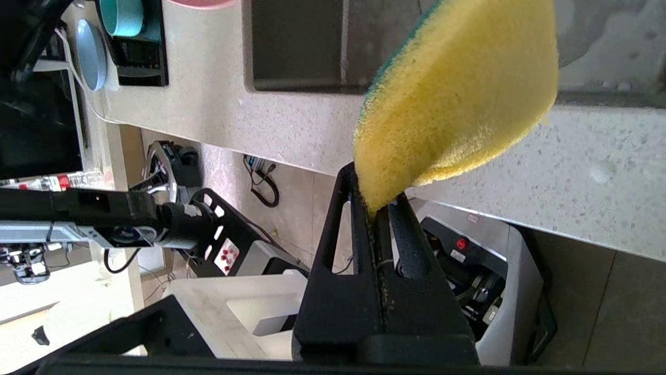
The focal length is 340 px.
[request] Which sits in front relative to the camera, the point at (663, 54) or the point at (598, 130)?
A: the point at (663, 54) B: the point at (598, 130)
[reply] B
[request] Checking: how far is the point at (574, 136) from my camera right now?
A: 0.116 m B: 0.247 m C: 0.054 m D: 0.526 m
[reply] B
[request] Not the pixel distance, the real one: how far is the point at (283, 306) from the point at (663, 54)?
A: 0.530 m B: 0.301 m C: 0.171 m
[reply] A
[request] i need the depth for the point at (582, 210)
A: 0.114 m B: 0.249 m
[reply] B
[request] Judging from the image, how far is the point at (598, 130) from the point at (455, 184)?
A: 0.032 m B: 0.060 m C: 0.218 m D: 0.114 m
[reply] D
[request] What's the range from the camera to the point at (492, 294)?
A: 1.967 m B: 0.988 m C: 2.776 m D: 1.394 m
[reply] B
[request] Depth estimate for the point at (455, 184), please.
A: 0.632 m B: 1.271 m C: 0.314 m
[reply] C
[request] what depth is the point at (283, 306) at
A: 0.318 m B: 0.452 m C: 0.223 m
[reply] B
